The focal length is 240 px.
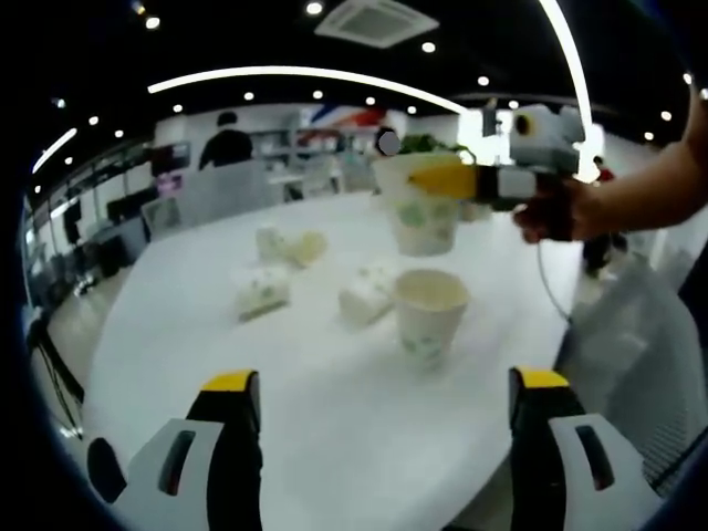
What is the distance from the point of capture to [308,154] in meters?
4.82

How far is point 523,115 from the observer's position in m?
0.16

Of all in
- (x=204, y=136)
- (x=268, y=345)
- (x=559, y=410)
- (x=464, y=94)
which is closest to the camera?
(x=559, y=410)

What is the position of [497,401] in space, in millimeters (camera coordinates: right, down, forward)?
(120, 130, 191)

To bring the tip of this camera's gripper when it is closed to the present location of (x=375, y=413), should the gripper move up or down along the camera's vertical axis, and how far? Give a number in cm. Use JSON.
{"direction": "down", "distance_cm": 8.0}

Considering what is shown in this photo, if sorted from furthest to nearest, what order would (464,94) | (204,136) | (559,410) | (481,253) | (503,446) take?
(464,94), (204,136), (481,253), (503,446), (559,410)

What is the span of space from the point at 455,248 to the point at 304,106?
5635mm

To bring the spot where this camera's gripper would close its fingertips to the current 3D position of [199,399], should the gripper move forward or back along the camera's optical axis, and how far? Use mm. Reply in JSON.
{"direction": "back", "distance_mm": 59}

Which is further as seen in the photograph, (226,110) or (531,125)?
(226,110)

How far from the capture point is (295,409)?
188 mm

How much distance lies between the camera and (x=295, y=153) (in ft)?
15.19

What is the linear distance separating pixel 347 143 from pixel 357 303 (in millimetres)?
5103

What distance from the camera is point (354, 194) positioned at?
1306 millimetres

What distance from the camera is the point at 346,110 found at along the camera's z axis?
4.92 metres

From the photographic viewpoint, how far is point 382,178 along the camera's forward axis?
0.18 metres

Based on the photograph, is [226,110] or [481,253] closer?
[481,253]

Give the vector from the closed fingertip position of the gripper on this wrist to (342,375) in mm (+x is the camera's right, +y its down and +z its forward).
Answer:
(-36, 59, 106)

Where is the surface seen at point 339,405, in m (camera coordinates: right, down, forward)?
(-0.038, 0.127, 0.197)

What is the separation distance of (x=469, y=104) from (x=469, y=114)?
28.4 centimetres

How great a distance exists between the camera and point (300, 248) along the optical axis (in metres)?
0.44

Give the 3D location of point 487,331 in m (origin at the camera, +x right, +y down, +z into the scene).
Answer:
(0.147, 0.080, 0.288)

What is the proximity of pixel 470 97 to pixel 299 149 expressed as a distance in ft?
13.43

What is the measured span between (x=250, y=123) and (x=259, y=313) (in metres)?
5.33

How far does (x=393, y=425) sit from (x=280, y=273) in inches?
10.04

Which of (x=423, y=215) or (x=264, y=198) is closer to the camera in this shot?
(x=423, y=215)

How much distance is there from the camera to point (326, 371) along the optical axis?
23.5 cm

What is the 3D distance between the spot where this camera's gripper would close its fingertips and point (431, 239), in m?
0.11
